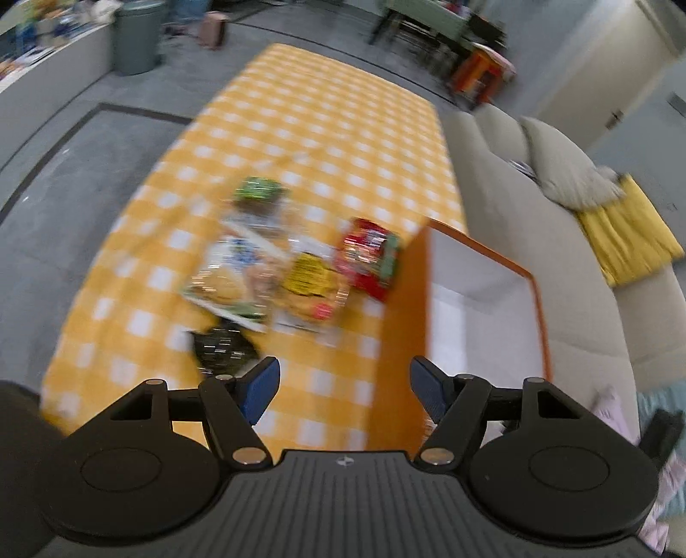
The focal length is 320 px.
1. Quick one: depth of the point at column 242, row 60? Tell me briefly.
It's about 1.47 meters away.
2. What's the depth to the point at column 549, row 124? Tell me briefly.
Looks like 2.09 meters.
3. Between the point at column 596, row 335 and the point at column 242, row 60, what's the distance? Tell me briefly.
The distance is about 2.10 meters.
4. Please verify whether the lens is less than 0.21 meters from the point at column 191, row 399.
yes
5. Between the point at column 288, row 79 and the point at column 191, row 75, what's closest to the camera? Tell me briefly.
The closer one is the point at column 288, row 79.
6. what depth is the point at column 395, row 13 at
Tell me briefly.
Around 2.28 meters.
